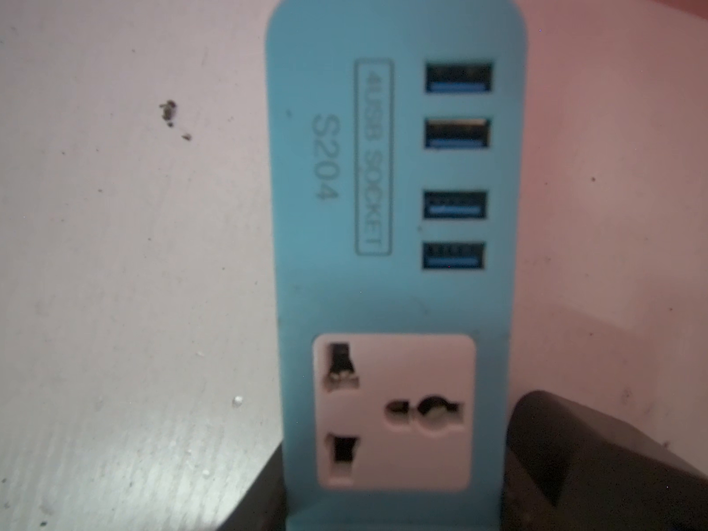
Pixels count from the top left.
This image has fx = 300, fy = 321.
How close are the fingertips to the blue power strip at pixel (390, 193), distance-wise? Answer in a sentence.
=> The straight-line distance between the gripper tips and the blue power strip at pixel (390, 193) is 2.9 inches.
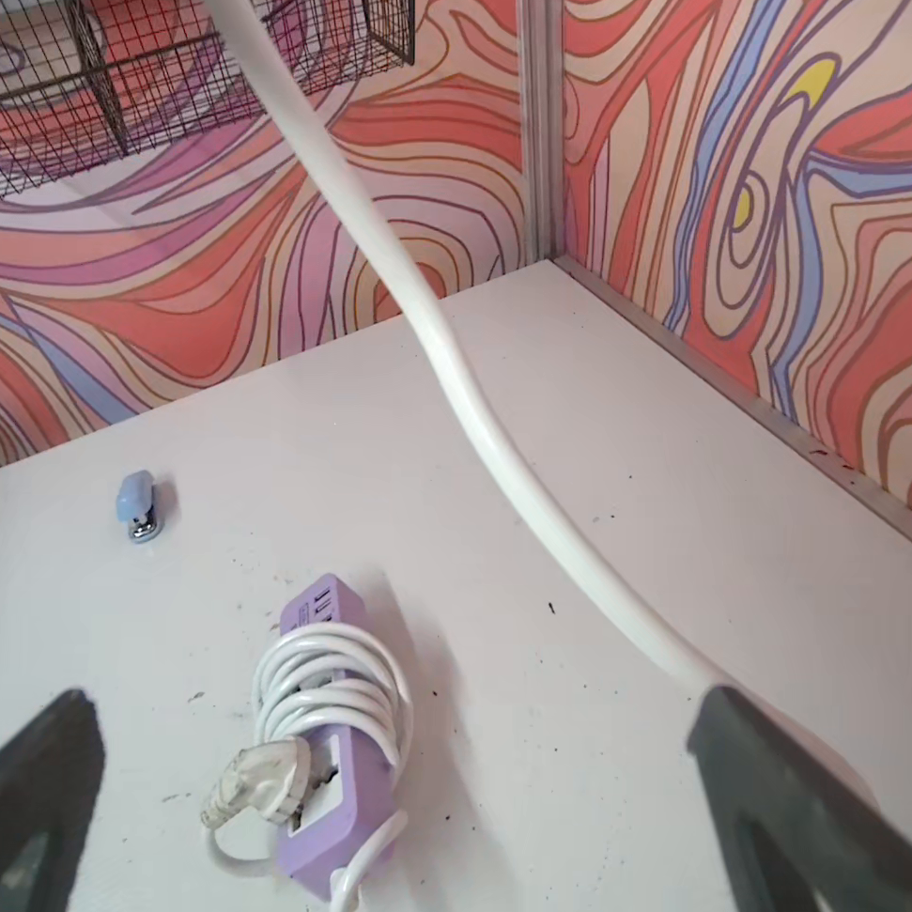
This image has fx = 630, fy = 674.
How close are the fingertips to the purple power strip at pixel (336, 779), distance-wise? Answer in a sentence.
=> The straight-line distance between the gripper tips and the purple power strip at pixel (336, 779) is 9.7 inches.
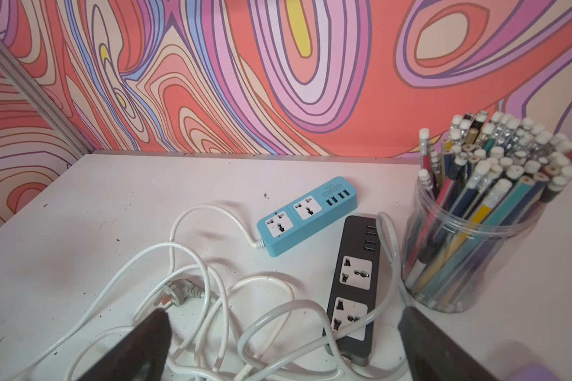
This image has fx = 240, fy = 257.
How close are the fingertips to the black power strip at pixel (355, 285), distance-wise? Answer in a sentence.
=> The straight-line distance between the gripper tips and the black power strip at pixel (355, 285) is 8.4 inches.
